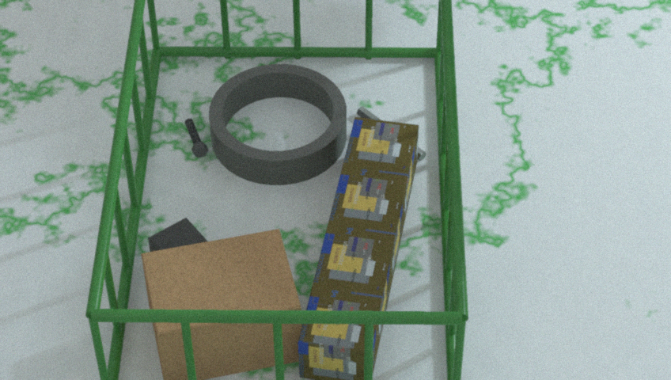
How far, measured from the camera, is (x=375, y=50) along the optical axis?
1.136 m

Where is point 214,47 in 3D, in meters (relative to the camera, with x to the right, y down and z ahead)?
(-0.087, -0.103, 1.139)

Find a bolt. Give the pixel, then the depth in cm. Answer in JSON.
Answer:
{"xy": [198, 145], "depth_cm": 107.1}

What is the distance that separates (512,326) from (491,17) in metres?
0.289

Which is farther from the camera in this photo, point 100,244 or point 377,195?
point 377,195

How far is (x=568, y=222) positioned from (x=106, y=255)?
0.314 meters

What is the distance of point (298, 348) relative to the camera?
3.047 feet

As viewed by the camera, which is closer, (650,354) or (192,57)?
(650,354)

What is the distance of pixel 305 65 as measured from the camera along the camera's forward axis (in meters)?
1.138

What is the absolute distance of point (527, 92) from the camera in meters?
1.117

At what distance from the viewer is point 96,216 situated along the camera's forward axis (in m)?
1.040

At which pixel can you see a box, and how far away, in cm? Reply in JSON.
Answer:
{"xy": [360, 246], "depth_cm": 97.3}

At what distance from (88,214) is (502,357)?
291mm

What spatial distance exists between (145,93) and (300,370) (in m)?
0.259

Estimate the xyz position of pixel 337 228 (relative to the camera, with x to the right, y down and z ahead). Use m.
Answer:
(0.001, 0.024, 0.983)

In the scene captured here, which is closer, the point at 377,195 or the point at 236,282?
the point at 236,282

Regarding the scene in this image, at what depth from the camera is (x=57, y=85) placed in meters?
1.126

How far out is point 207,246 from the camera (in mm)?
951

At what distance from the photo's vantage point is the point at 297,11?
43.63 inches
